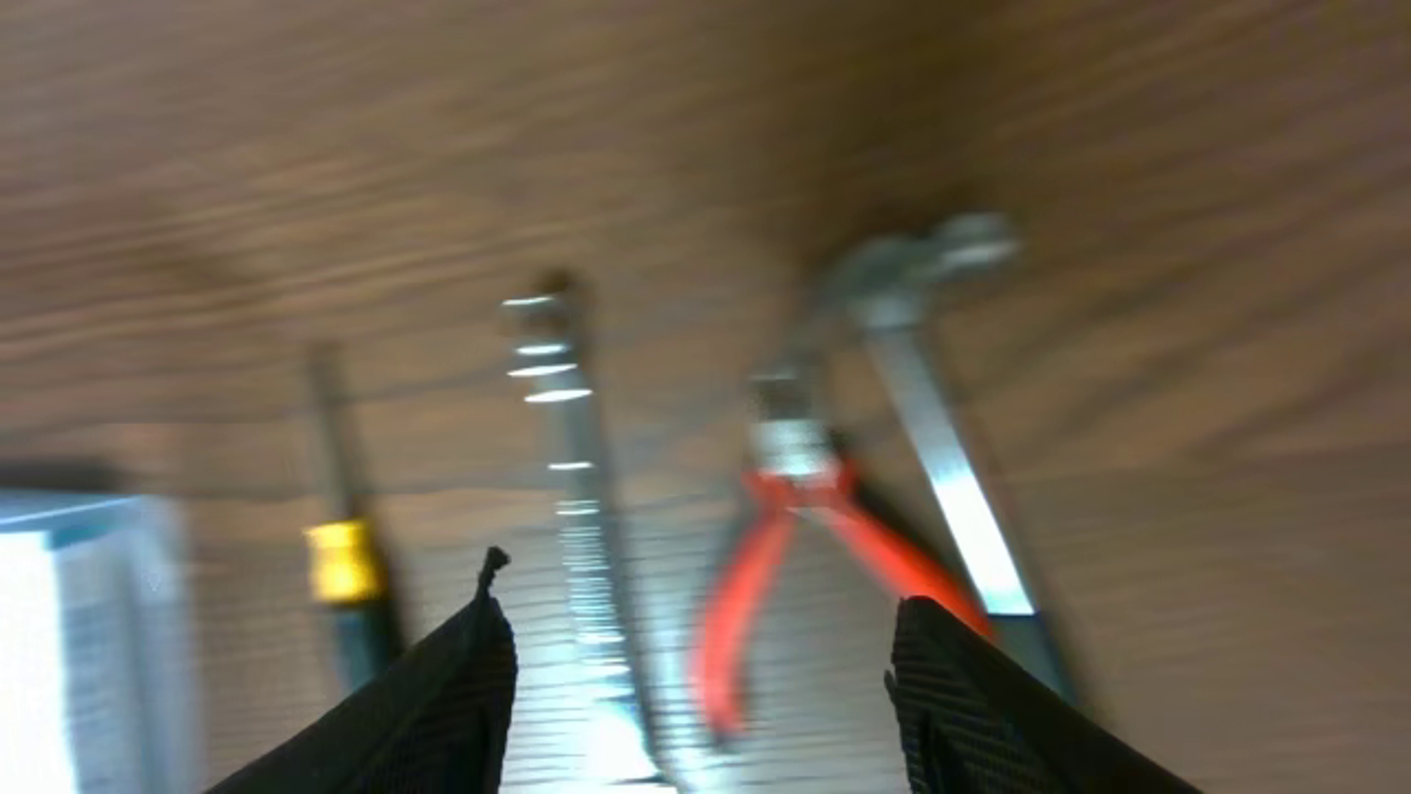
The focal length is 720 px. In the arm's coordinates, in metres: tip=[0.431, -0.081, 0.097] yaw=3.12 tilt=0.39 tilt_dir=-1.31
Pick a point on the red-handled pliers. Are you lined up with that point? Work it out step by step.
Red-handled pliers: at (801, 481)
Where the gripper would land: (743, 500)
Gap right in the image: about 0.016 m
Gap up in the image: about 0.005 m
Image right, in the arm's axes = (cos(yaw), sin(yaw)) = (cos(3.12), sin(3.12)) = (-1.000, 0.022)
Image up, in the arm's axes = (-sin(yaw), cos(yaw)) = (-0.022, -1.000)
Move = gap right * image right + gap up * image up = 0.016 * (-1.000, 0.022) + 0.005 * (-0.022, -1.000) = (-0.016, -0.005) m
New position = tip + move = (0.431, -0.081) + (-0.016, -0.005) = (0.415, -0.086) m
Distance to move = sqrt((-0.016)^2 + (-0.005)^2) = 0.017 m
Lined up (within 0.02 m)? 0.017 < 0.02, so yes
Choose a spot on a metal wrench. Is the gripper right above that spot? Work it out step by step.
Metal wrench: at (620, 753)
Where the gripper would land: (743, 500)
Gap right in the image: about -0.035 m
Gap up in the image: about -0.079 m
Image right, in the arm's axes = (cos(yaw), sin(yaw)) = (cos(3.12), sin(3.12)) = (-1.000, 0.022)
Image up, in the arm's axes = (-sin(yaw), cos(yaw)) = (-0.022, -1.000)
Move = gap right * image right + gap up * image up = -0.035 * (-1.000, 0.022) + (-0.079) * (-0.022, -1.000) = (0.037, 0.078) m
New position = tip + move = (0.431, -0.081) + (0.037, 0.078) = (0.468, -0.003) m
Distance to move = sqrt(0.037^2 + 0.078^2) = 0.086 m
Lined up (within 0.02 m)? 0.086 >= 0.02, so no
